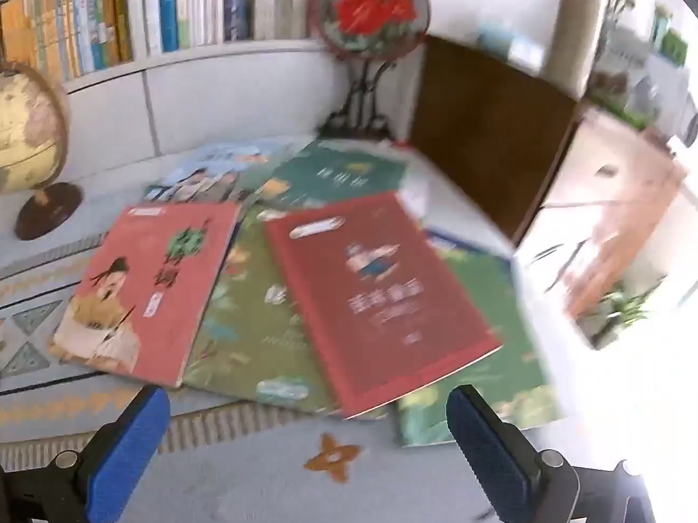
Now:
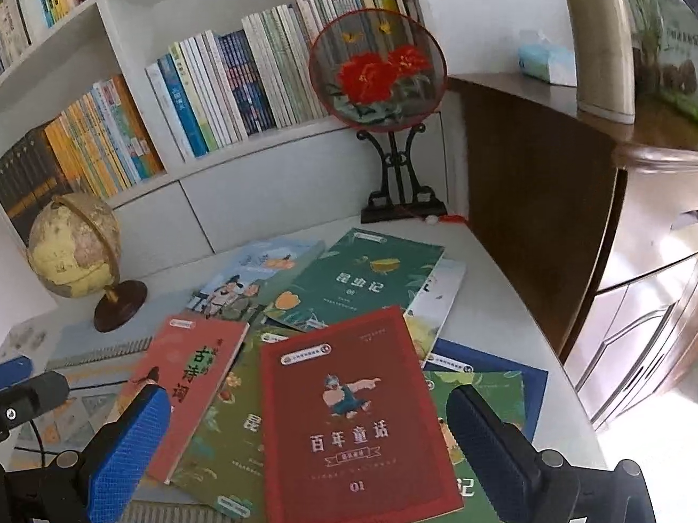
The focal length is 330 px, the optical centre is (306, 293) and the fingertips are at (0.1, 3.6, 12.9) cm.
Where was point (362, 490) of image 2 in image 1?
[418, 340]
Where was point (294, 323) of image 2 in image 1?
[290, 204]
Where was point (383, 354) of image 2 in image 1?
[394, 227]
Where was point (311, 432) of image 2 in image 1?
[349, 295]
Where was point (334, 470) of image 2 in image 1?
[384, 327]
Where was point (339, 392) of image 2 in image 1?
[366, 257]
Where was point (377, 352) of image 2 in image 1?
[387, 225]
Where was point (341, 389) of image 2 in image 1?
[367, 254]
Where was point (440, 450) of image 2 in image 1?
[467, 302]
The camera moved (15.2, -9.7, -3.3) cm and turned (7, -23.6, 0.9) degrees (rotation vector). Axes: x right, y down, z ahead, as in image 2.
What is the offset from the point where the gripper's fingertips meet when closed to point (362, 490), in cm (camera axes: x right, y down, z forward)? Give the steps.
Match in image 1: (418, 340)
Lens distortion: large, but it mostly cancels out here
Corrected for the turn = (418, 340) rotated by (-7, 23.6, -0.9) degrees = (616, 399)
Disparity in x = 616 - 362 = 254 px
Pixels from centre = 616 - 306 = 310 px
Depth = (focal length * move right - pixels from centre * move ahead) / disparity = (330 * 15.2 - 310 * (-3.3)) / 254 = (5016 - (-1023)) / 254 = 6039 / 254 = 23.8 cm
Right of the camera ≈ 4.7 cm
Down from the camera ≈ 16.5 cm
From the fingertips = (right, down, depth) - fingertips = (4.7, 16.5, 23.8) - (0.1, 3.6, 12.9) = (4.6, 12.9, 10.9) cm
Is that point where the fingertips would close? no
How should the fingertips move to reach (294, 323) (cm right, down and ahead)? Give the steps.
Match in image 1: (290, 204)
Lens distortion: small
Corrected for the turn = (290, 204) rotated by (-7, 23.6, -0.9) degrees = (429, 241)
Disparity in x = 429 - 294 = 135 px
Pixels from centre = 429 - 306 = 123 px
Depth = (focal length * move right - pixels from centre * move ahead) / disparity = (330 * 15.2 - 123 * (-3.3)) / 135 = (5016 - (-405.9)) / 135 = 5421.9 / 135 = 40.2 cm
Right of the camera = (x - centre x) * depth / focal length = (294 - 306) * 40.2 / 330 = -1.5 cm
Down from the camera = (y - centre y) * depth / focal length = (323 - 293) * 40.2 / 330 = 3.7 cm
From the fingertips = (right, down, depth) - fingertips = (-1.5, 3.7, 40.2) - (0.1, 3.6, 12.9) = (-1.6, 0.1, 27.3) cm
Is that point where the fingertips would close? no
